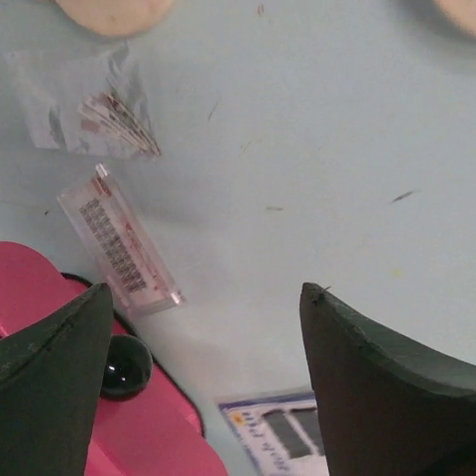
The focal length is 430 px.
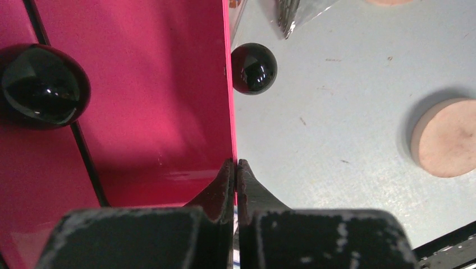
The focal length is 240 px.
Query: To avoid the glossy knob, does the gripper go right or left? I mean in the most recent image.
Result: right
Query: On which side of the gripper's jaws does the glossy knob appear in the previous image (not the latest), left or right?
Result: left
